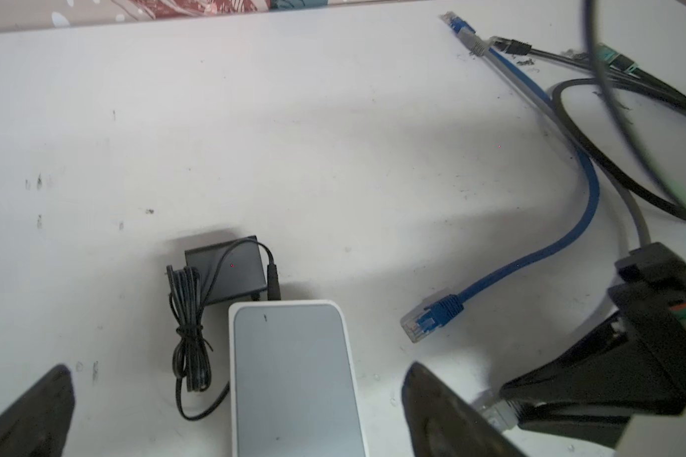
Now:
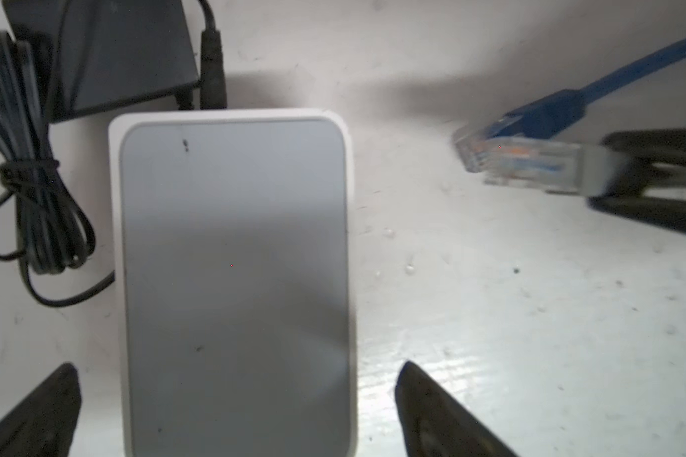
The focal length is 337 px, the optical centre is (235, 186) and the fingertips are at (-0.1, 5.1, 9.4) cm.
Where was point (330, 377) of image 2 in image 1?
[352, 455]
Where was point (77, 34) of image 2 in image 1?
[214, 267]
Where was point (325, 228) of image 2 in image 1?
[338, 362]
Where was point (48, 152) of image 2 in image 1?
[200, 321]
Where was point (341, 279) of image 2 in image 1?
[351, 396]
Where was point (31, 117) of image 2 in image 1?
[196, 304]
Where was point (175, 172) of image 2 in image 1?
[261, 331]
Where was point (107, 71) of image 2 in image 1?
[226, 282]
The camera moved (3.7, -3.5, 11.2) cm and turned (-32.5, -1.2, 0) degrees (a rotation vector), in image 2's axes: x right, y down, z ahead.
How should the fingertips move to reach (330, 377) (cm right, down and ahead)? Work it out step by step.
Match in image 1: (352, 455)
Lens distortion: small
Corrected for the turn = (352, 455) rotated by (32.5, 1.2, 0) degrees = (334, 223)
Disparity in y = 223 − 377 = -154 px
Pixels from centre = 223 − 186 = 37 px
Depth = (focal length × move down − pixels from centre × move ahead) ÷ disparity = (337 × (-3.5) − 37 × 11.2) ÷ (-154) = (-1179.5 − 414.4) ÷ (-154) = -1593.9 ÷ (-154) = 10.4 cm
Right of the camera ≈ 2.9 cm
Down from the camera ≈ 5.6 cm
From the fingertips = (right, down, depth) − fingertips = (2.9, 5.6, 10.4) − (-0.1, 5.1, 9.4) = (3.0, 0.5, 1.0) cm
If I closed now, would that point be between the fingertips? maybe
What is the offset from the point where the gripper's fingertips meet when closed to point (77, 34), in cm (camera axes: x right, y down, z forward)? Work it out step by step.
Match in image 1: (214, 267)
Lens distortion: small
Corrected for the turn = (214, 267) rotated by (32.5, 1.2, 0) degrees = (221, 70)
Disparity in x = 221 − 77 = 144 px
Pixels from centre = 221 − 235 = -14 px
Depth = (focal length × move right − pixels from centre × move ahead) ÷ disparity = (337 × 3.7 − (-14) × 11.2) ÷ 144 = (1246.9 − (-156.8)) ÷ 144 = 1403.7 ÷ 144 = 9.7 cm
Right of the camera ≈ -4.6 cm
Down from the camera ≈ -4.1 cm
From the fingertips = (right, down, depth) − fingertips = (-4.6, -4.1, 9.7) − (-0.1, 5.1, 9.4) = (-4.5, -9.2, 0.3) cm
If I closed now, would that point be between the fingertips? no
